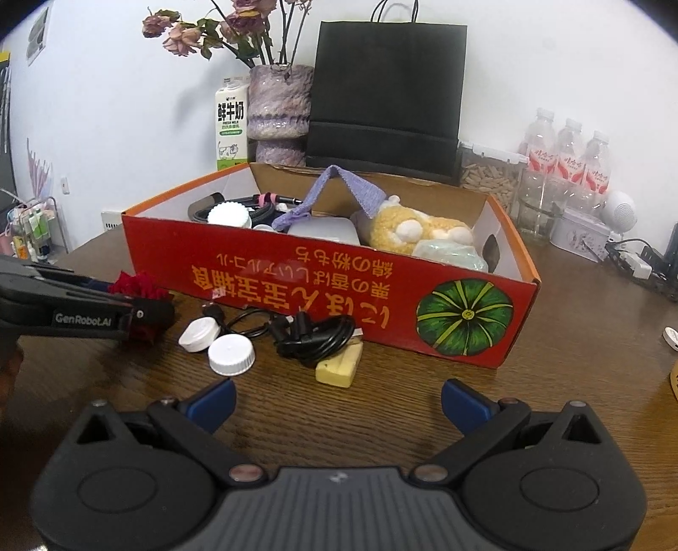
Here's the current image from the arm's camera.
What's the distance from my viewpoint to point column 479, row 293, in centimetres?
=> 16.8 cm
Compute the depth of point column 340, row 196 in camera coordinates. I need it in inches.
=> 15.5 in
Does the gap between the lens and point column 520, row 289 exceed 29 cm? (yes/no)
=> No
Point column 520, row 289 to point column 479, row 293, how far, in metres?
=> 0.024 m
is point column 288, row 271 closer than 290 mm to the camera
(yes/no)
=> Yes
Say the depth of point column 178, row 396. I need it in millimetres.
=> 165 mm
